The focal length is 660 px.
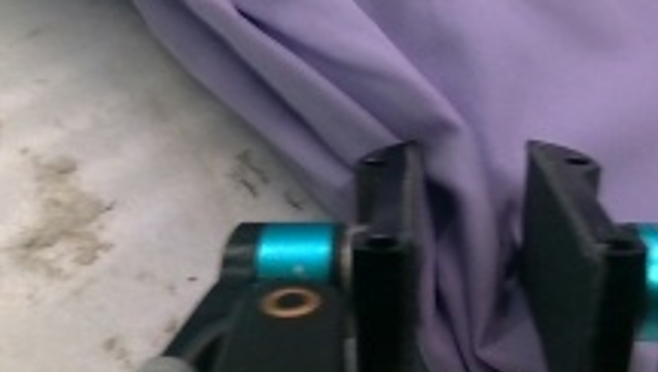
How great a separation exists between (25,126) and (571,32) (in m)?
0.102

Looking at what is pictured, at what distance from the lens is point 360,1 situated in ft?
0.401

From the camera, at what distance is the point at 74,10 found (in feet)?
0.462

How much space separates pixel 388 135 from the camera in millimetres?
101

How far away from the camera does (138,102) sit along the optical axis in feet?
0.425

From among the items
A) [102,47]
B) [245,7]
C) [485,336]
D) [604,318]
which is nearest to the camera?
[604,318]

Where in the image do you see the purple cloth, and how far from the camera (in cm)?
(562, 13), 12.5 cm

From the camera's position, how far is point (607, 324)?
0.070 meters

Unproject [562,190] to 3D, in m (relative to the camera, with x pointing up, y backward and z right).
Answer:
(-0.001, -0.081, 0.030)

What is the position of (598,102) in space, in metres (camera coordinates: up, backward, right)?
(0.015, -0.110, 0.047)

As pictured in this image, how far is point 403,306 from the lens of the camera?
0.235 feet

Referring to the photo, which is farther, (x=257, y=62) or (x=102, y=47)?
(x=102, y=47)

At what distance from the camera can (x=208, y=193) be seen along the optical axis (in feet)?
0.392

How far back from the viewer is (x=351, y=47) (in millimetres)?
105

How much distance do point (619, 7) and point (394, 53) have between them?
57 mm

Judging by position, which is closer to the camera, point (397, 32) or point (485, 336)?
point (485, 336)

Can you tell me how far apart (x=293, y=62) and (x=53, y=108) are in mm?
50
